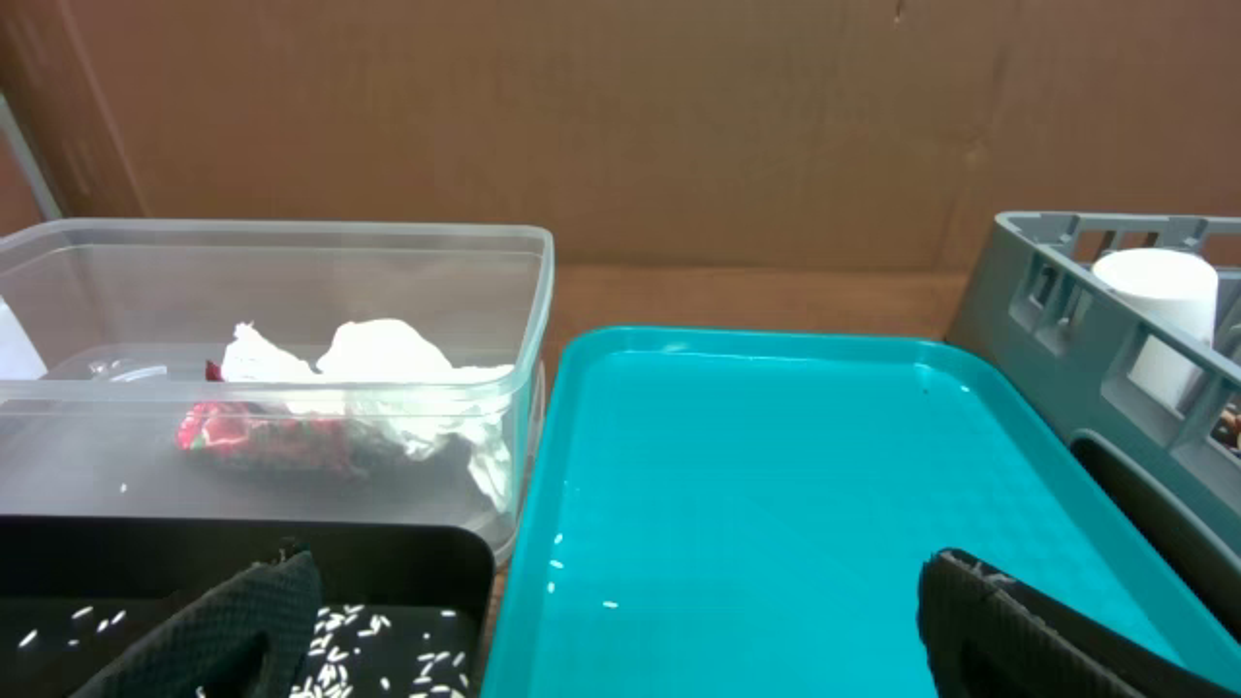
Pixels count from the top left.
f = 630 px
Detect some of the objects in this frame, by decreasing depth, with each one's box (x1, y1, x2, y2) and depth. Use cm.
- clear plastic container: [0, 219, 553, 558]; 41.5 cm
- gray plastic basket: [948, 211, 1241, 634]; 39.7 cm
- white cloth: [221, 320, 512, 512]; 35.7 cm
- white cup: [1092, 248, 1218, 409]; 34.0 cm
- turquoise tray: [483, 328, 1241, 698]; 33.0 cm

